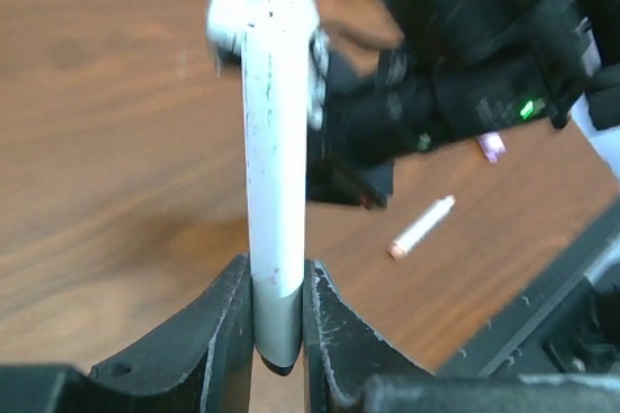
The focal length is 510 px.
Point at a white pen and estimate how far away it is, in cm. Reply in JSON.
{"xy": [274, 47], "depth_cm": 9.0}
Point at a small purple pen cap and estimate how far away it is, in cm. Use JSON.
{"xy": [498, 148], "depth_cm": 58.8}
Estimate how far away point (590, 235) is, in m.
0.62
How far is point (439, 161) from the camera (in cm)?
55.2
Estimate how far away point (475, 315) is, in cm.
47.8
